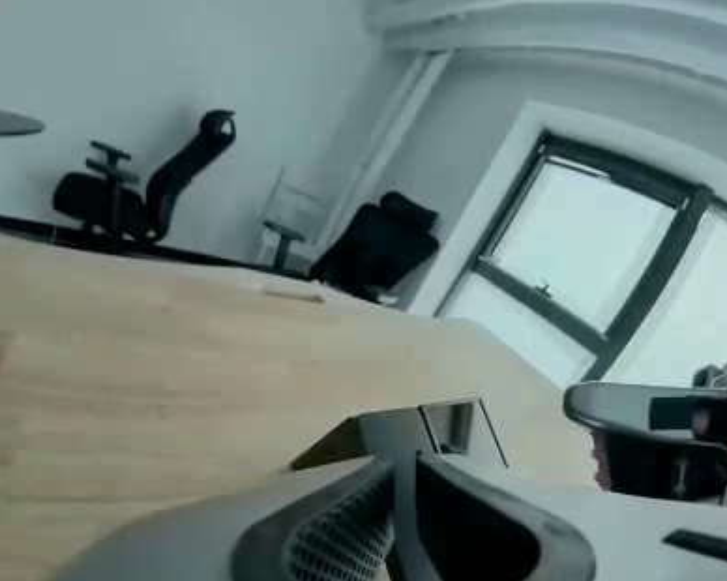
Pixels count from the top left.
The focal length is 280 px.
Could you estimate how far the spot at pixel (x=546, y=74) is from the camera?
About 45.8in.
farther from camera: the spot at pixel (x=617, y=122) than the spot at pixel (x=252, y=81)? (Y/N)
N.
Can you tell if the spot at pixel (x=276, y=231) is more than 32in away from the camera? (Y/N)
Y.
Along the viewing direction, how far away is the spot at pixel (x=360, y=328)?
About 18.3in.
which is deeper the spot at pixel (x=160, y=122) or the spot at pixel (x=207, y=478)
The spot at pixel (x=160, y=122).
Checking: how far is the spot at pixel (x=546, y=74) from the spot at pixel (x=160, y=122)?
About 84.6in.
